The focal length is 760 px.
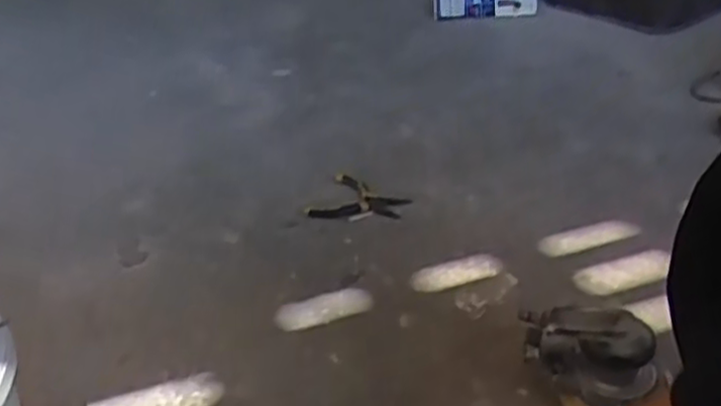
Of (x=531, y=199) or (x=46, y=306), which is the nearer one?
(x=46, y=306)

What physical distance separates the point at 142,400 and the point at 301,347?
18.9 cm

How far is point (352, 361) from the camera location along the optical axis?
88.4 cm

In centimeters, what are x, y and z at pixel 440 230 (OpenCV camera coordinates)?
(11.9, 4.1, 113.2)

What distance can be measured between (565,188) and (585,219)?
0.264 feet

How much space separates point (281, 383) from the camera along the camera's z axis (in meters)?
0.871

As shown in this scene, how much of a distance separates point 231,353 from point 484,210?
1.482 feet

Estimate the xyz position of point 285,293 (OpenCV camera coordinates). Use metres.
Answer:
(-0.099, 0.119, 1.003)

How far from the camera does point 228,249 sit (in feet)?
3.720

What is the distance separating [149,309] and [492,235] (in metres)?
0.491

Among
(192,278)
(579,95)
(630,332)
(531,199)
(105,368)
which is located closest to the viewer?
(630,332)

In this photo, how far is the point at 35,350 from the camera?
98.2cm

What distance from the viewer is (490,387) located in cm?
83.6

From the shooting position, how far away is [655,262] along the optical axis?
970mm

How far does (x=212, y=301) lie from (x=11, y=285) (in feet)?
0.901

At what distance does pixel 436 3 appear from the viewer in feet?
6.639

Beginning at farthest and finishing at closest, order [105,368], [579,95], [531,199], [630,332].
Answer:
[579,95], [531,199], [105,368], [630,332]

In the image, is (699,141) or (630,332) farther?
(699,141)

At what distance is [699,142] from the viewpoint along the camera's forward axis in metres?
1.215

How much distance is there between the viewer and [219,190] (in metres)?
1.389

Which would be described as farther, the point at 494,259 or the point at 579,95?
the point at 579,95

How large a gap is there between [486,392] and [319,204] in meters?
0.436

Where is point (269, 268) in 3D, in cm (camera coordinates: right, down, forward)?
(-12.8, 9.1, 106.9)
